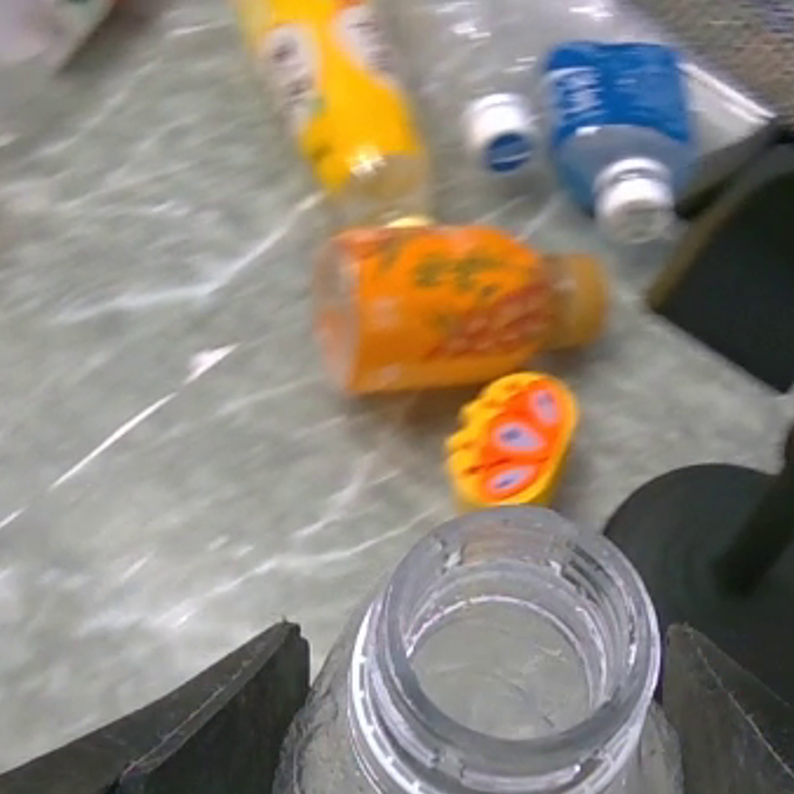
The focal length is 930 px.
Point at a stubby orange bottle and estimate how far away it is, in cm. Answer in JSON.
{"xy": [424, 306], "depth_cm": 34.7}
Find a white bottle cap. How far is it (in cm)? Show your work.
Location: (633, 200)
Edges: (634, 158), (634, 243)
Apparent size = 243 - 158 = 85 px
Physical size ≈ 3.7 cm
Depth = focal length * physical size / apparent size = 930 * 3.7 / 85 = 40.5 cm
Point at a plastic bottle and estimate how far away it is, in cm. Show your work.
Location: (618, 95)
Edges: (551, 115), (686, 99)
Apparent size = sqrt((686 - 551)^2 + (115 - 99)^2) = 136 px
Physical size ≈ 6.4 cm
Depth = focal length * physical size / apparent size = 930 * 6.4 / 136 = 43.8 cm
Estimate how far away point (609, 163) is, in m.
0.417
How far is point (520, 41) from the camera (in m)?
0.452
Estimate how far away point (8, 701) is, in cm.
33.8
